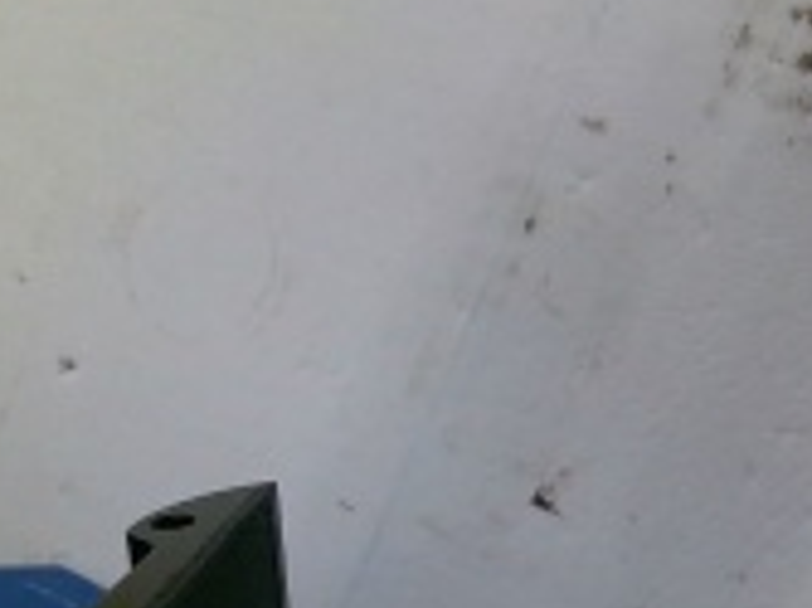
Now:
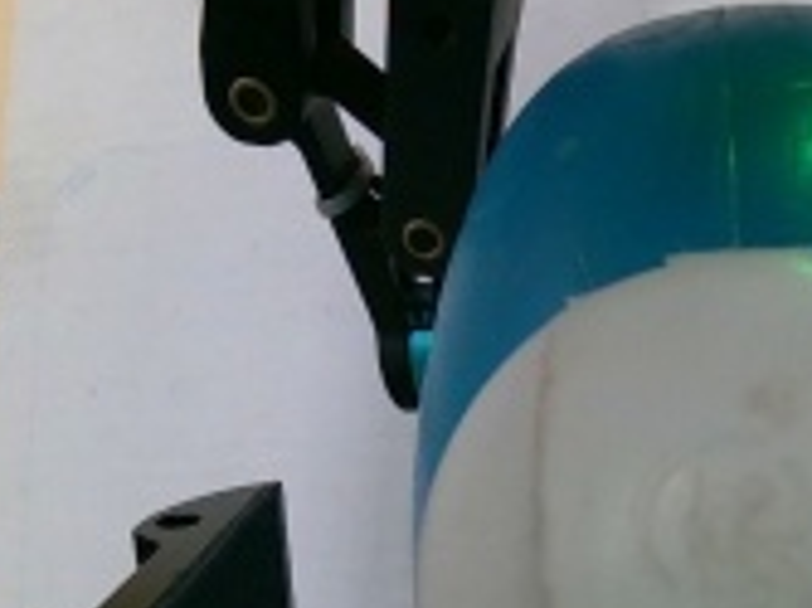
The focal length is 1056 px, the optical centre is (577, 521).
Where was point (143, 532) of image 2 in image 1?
on the gripper
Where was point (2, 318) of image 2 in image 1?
out of view
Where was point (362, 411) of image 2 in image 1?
out of view
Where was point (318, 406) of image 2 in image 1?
out of view
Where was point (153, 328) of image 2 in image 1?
out of view
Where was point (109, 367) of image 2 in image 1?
out of view
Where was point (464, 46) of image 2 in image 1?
out of view
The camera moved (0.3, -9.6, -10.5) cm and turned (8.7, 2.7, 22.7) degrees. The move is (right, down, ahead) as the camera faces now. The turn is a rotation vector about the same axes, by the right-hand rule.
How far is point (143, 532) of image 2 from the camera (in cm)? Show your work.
Match in image 1: it moves with the camera, so can't triangulate
Depth ≈ 9.8 cm
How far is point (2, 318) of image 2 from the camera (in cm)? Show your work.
Match in image 1: out of view, so can't triangulate
Depth ≈ 44.6 cm
